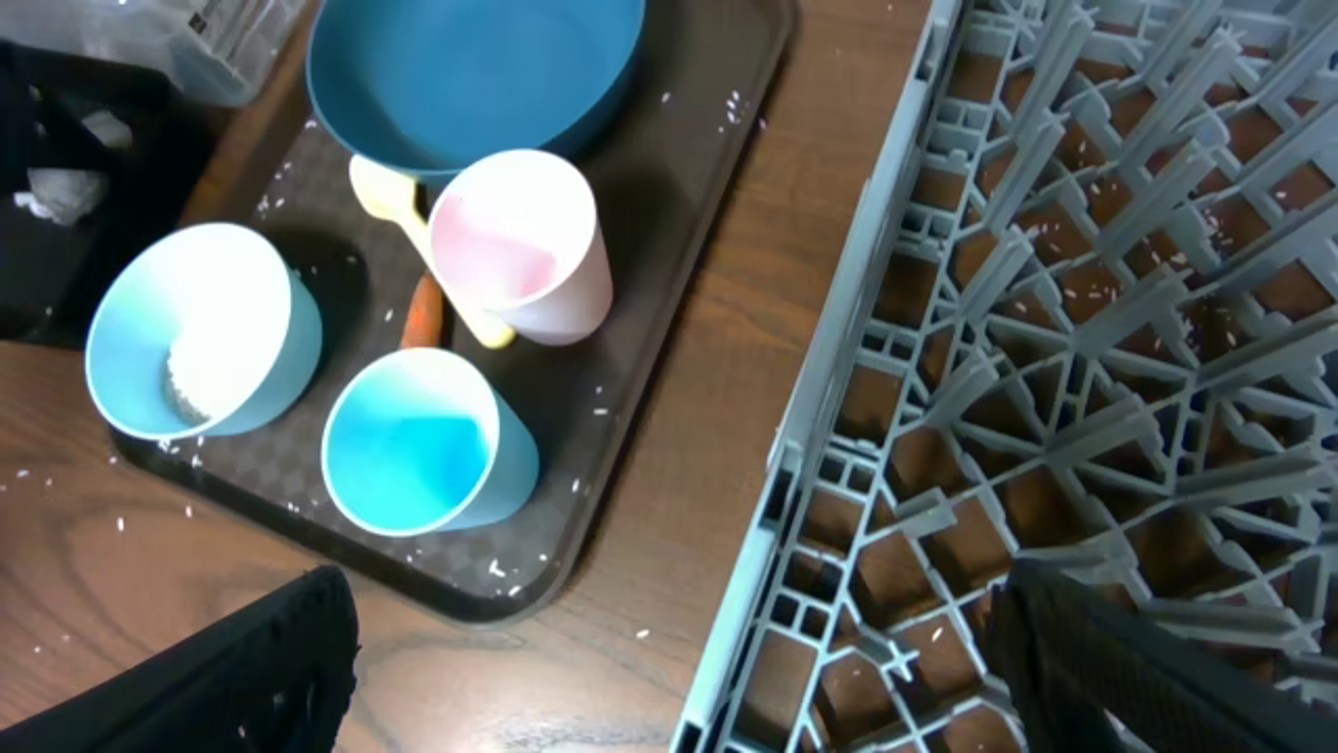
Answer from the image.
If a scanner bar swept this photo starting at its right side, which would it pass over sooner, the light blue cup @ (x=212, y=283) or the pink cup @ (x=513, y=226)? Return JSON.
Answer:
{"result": "the pink cup"}
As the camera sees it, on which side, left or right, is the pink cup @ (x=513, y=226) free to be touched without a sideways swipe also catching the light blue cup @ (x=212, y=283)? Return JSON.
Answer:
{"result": "right"}
